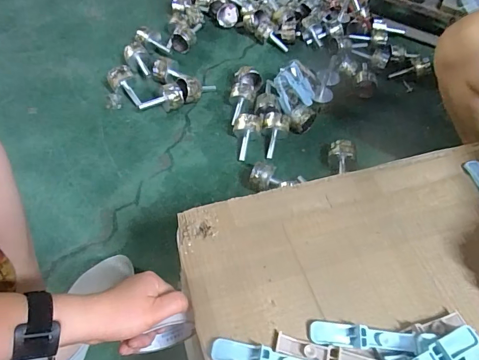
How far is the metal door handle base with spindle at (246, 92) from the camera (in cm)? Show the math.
Endpoints: (246, 65), (233, 125)
Physical span ~ 15.2 cm
Span in pixels = sqrt((246 - 233)**2 + (125 - 65)**2) = 61 px
Focal length ~ 390 px
Depth = focal length * physical span / span in pixels = 390 * 15.2 / 61 = 97.2 cm
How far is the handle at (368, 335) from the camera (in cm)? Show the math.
Endpoints: (308, 331), (416, 344)
Physical span ~ 10.6 cm
Span in pixels = sqrt((416 - 308)**2 + (344 - 331)**2) = 109 px
Depth = focal length * physical span / span in pixels = 390 * 10.6 / 109 = 37.9 cm
